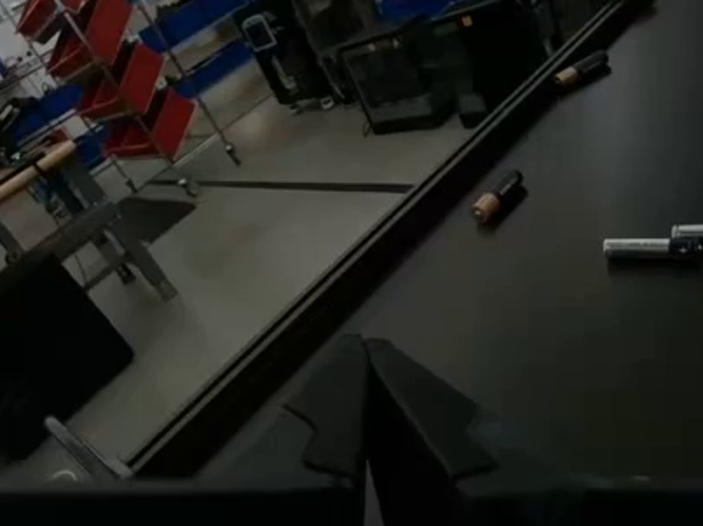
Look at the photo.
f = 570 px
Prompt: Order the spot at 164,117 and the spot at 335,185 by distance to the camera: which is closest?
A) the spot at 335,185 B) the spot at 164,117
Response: A

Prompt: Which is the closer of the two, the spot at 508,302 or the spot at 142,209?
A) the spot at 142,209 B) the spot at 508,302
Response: B

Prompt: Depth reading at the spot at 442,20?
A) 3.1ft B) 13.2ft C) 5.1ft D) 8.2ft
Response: D

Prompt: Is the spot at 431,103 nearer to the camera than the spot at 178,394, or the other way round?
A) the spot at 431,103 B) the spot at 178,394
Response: B

